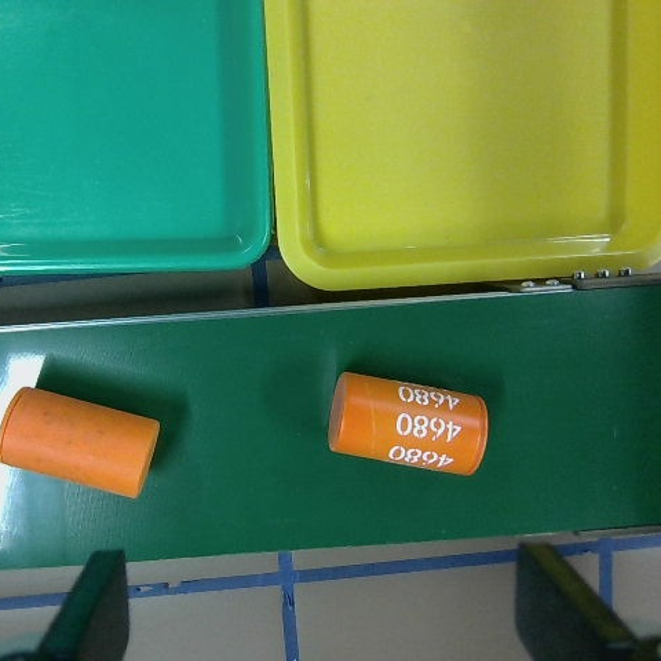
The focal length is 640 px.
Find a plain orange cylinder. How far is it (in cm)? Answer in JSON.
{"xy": [54, 434], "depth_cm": 36.6}
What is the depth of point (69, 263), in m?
0.415
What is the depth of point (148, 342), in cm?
38.1
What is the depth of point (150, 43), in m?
0.419
